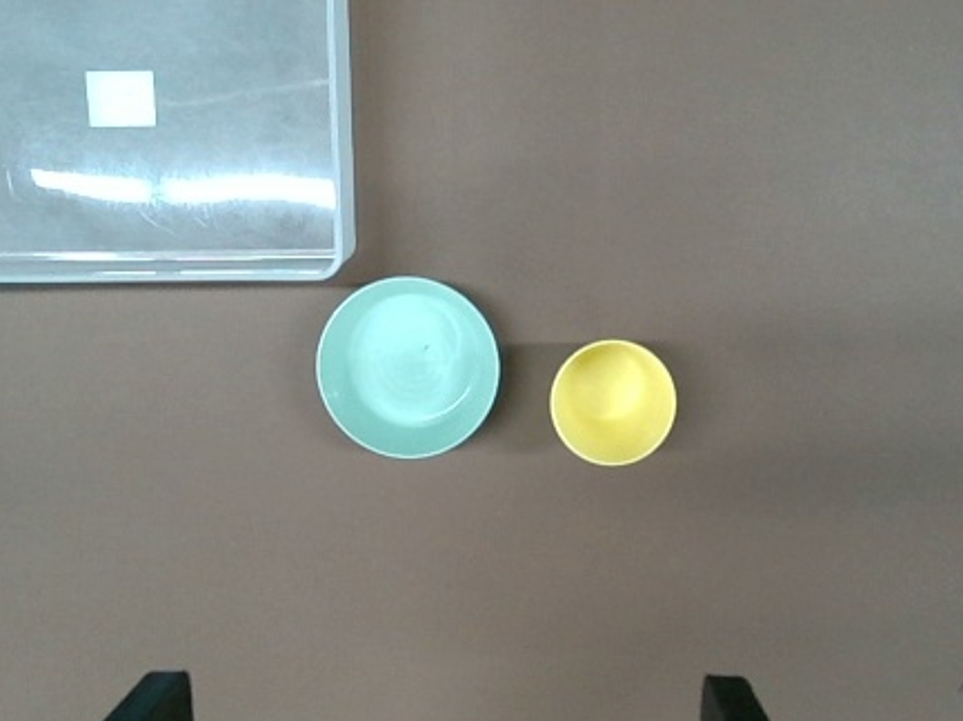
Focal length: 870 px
If every pixel's x were replaced by width minus x, which side would the box at (x=65, y=70) land on, left or right?
Right.

The box at (x=65, y=70) would vanish from the frame earliest under a pan in which direction, left or right?
Right.

